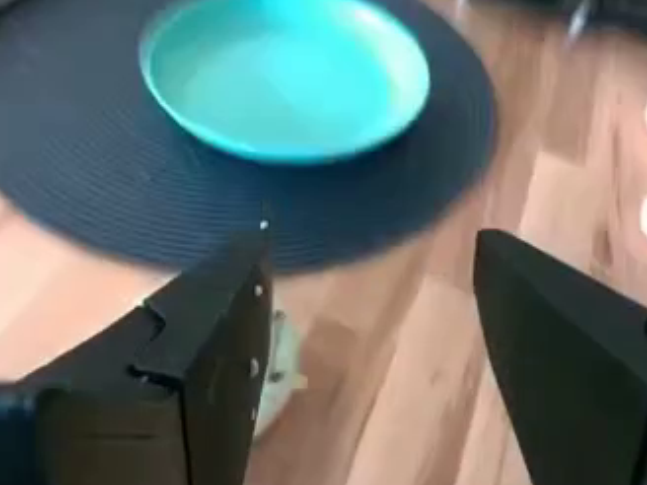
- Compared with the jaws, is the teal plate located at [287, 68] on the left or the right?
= left
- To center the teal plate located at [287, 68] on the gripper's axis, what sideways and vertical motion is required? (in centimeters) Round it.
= left 4, down 5
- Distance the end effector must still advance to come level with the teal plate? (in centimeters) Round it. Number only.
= 38
